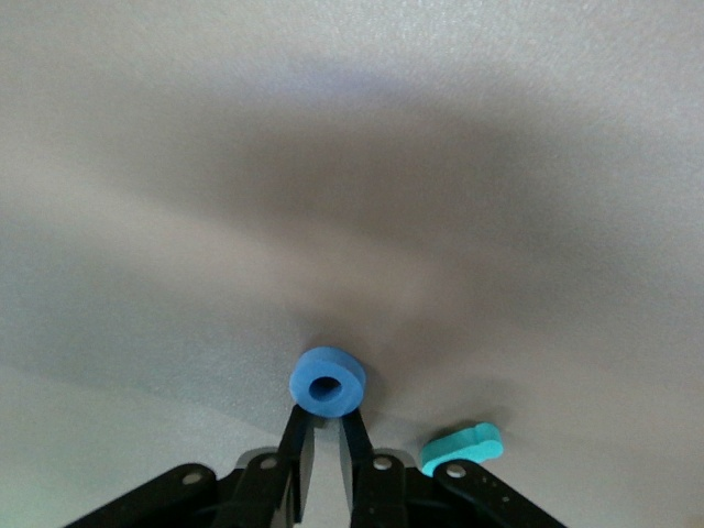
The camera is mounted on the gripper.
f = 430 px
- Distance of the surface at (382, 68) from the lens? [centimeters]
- Roughly 10.5 centimeters.
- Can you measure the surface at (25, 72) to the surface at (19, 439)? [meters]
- Around 0.153 meters.
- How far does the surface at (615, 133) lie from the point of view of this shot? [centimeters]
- 10.6 centimeters.
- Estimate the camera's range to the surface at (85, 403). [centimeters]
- The depth is 16.7 centimeters.
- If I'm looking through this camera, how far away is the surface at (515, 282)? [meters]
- Looks like 0.127 meters.
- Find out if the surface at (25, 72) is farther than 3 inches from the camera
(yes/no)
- Yes
